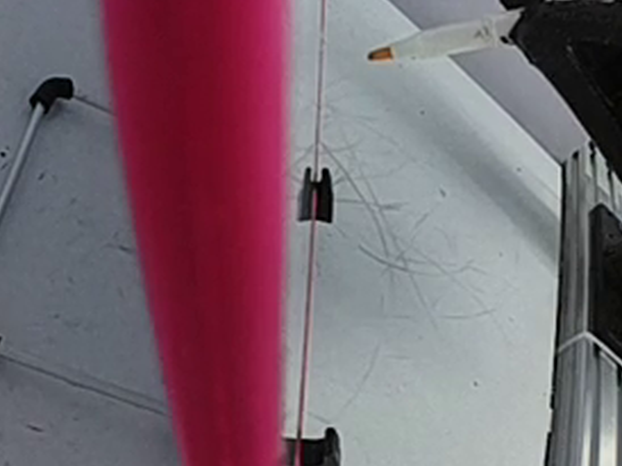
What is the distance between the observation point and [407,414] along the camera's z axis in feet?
1.325

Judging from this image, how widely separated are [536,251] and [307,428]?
32.9 cm

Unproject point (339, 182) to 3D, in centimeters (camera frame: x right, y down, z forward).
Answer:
(1.8, -3.1, 48.7)

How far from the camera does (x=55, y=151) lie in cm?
34.8

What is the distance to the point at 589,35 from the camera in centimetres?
20.1

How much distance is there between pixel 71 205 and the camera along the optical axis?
0.337 m

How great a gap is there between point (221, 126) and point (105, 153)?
34.3 cm

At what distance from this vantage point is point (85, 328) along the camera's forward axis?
306 mm

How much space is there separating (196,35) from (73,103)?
358 mm

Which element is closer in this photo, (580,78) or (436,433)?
(580,78)

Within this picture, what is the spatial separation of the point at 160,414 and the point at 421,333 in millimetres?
193

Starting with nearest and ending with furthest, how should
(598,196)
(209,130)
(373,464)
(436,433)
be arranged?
(209,130)
(373,464)
(436,433)
(598,196)

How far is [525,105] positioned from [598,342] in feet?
0.976

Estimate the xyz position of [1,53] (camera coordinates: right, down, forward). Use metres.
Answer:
(-0.156, -0.088, 0.360)

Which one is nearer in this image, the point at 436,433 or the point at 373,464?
the point at 373,464

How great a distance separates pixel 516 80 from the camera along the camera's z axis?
2.484ft

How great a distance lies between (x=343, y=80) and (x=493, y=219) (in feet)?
0.527

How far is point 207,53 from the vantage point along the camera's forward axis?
4.0cm

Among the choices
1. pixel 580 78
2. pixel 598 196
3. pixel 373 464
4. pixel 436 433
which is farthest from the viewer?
pixel 598 196

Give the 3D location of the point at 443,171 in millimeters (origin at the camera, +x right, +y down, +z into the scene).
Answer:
(103, -46, 593)

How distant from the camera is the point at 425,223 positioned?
528 mm

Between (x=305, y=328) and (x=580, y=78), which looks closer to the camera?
(x=580, y=78)

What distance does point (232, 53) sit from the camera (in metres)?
0.040
